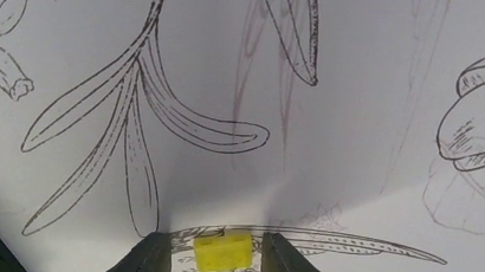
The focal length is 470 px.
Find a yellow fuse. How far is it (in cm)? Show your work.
Location: (227, 252)
Opposite edges: (195, 256), (251, 248)
Apparent size = sqrt((251 - 195)^2 + (256 - 248)^2) = 57 px
Physical size: about 1.9 cm
Distance = focal length * physical size / apparent size = 470 * 1.9 / 57 = 15.7 cm
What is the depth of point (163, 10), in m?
0.117
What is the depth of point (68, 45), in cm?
11.9
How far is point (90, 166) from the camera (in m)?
0.137
